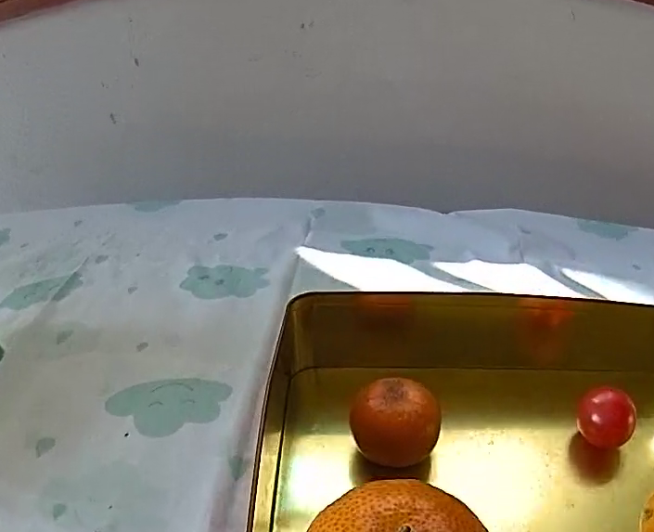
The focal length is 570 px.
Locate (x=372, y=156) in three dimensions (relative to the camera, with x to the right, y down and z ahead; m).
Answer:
(0.048, -0.123, 0.626)

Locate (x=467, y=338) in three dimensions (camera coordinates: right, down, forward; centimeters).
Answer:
(7.5, 3.8, 29.6)

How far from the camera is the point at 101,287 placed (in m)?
0.406

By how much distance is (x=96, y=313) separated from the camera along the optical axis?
37.5 cm

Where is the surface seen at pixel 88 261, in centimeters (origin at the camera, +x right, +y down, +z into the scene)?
(-19.7, -1.2, 44.5)

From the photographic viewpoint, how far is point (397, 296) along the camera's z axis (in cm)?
28.7

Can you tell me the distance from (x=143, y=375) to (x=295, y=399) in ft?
0.307

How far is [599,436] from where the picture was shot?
241 mm

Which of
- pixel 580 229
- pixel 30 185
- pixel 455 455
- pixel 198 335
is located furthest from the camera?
pixel 30 185

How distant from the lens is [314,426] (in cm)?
27.2

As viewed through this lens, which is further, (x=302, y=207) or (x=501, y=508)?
(x=302, y=207)

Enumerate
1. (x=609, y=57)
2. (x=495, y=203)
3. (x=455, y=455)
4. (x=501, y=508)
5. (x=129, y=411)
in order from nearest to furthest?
(x=501, y=508), (x=455, y=455), (x=129, y=411), (x=609, y=57), (x=495, y=203)

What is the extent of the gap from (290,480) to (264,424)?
1.98 inches

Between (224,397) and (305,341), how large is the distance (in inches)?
2.08

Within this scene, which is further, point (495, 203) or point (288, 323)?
point (495, 203)

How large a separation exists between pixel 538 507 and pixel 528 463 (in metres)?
0.026

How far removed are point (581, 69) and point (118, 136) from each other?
52.4 centimetres

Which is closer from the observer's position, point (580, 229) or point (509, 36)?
point (580, 229)

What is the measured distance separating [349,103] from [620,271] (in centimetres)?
33.1

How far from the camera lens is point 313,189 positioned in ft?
2.142

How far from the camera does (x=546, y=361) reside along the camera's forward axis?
301 mm

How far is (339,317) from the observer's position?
0.292m

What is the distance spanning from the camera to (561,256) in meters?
0.428
